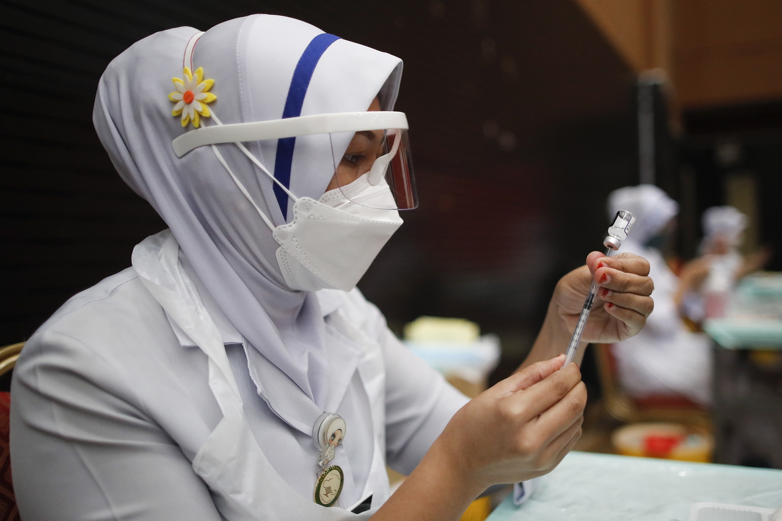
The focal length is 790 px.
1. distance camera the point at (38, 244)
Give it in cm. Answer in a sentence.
The depth of the point at (38, 244) is 72.9 cm.
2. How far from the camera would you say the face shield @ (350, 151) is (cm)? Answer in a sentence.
The photo places the face shield @ (350, 151) at a depth of 60.9 cm.
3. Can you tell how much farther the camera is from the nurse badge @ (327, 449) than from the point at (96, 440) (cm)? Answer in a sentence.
How much farther the nurse badge @ (327, 449) is than the point at (96, 440) from the camera: 10.2 cm.
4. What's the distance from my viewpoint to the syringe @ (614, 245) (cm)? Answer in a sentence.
Looking through the camera, the syringe @ (614, 245) is about 55.7 cm away.
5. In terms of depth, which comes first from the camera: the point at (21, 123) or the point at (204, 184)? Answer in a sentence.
Looking at the point at (21, 123) and the point at (204, 184), the camera sits closer to the point at (204, 184).
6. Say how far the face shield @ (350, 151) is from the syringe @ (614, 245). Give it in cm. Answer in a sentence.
From the face shield @ (350, 151) to the syringe @ (614, 245) it is 20.8 cm.
